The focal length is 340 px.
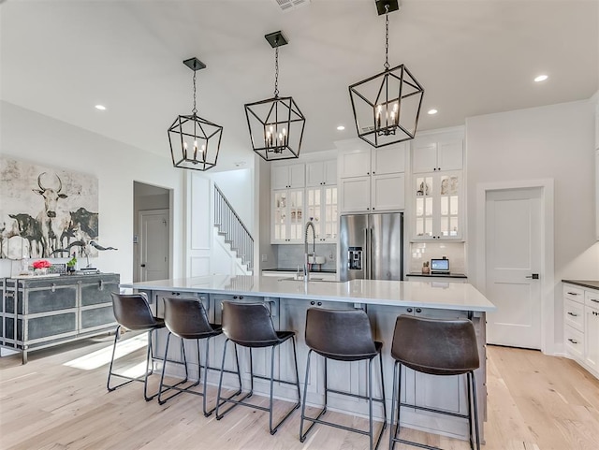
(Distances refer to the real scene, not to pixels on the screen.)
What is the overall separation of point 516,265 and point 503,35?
2.83m

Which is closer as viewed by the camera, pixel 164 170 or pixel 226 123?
pixel 226 123

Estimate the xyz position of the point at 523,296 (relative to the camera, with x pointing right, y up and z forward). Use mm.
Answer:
(2814, -893, 4234)

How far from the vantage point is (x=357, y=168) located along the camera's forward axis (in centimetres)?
534

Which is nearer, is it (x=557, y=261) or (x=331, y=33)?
(x=331, y=33)

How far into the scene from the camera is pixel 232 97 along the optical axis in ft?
12.5

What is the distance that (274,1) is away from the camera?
89.9 inches

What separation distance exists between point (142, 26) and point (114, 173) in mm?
3309

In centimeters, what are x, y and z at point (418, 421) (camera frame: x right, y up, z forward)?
(82, -135, 232)

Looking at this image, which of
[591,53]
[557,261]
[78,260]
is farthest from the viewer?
[78,260]

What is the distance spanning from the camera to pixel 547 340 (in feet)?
13.1

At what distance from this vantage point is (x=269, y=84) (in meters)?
3.51

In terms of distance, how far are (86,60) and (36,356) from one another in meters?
3.33

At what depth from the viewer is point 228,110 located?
4195 millimetres

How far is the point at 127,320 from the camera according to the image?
2.91m

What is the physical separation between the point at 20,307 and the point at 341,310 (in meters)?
3.69

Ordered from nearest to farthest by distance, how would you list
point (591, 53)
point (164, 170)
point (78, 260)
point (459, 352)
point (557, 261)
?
point (459, 352) < point (591, 53) < point (557, 261) < point (78, 260) < point (164, 170)

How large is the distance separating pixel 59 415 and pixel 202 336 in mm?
1210

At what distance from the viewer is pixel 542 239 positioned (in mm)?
4102

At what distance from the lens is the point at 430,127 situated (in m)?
4.76

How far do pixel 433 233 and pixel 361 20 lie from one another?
127 inches

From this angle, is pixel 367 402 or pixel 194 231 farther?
pixel 194 231

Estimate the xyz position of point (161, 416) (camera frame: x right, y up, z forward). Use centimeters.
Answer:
(-103, -144, 253)
